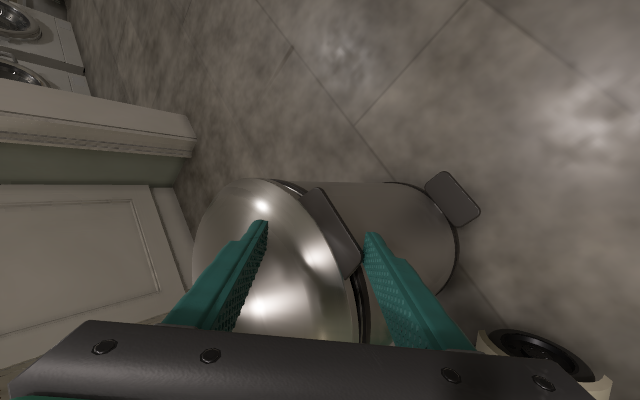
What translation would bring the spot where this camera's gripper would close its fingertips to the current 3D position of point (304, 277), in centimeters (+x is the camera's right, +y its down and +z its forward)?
(-0.9, 2.8, 0.0)

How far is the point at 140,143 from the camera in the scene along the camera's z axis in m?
0.94

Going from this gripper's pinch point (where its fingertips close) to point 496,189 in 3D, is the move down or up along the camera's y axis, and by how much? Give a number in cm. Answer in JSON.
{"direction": "up", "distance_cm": 4.9}

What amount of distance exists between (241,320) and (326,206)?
0.13 metres

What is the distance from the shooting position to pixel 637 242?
35.5 centimetres

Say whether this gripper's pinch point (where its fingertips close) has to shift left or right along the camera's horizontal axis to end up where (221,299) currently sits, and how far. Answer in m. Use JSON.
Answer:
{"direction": "left", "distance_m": 0.034}

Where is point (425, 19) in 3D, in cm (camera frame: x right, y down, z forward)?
(19.9, -34.1, 51.0)

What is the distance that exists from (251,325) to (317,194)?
0.13 meters

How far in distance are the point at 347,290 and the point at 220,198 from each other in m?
0.17

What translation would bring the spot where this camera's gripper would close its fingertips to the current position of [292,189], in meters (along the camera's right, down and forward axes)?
(-0.024, -0.041, 0.058)

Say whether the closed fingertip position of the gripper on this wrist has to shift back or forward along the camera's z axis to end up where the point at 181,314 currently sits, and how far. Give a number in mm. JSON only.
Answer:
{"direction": "back", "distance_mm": 115}

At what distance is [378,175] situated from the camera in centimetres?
58.2

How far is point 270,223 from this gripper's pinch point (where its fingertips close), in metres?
0.05

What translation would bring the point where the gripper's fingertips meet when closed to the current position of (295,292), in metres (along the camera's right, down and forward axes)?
(-0.016, 0.041, 0.003)

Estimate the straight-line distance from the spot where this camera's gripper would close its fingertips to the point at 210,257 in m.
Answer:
0.13

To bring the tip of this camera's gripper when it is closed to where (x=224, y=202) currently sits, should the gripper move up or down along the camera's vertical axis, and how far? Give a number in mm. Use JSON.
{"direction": "up", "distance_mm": 29}

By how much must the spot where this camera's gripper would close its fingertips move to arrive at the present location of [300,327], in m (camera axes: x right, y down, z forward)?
(-0.012, 0.067, 0.002)

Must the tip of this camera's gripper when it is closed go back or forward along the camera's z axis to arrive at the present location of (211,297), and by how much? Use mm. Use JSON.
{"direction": "back", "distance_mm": 105}

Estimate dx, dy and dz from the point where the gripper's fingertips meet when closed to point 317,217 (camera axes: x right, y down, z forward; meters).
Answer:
(0.001, -0.017, 0.012)

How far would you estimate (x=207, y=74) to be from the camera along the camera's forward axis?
992 millimetres
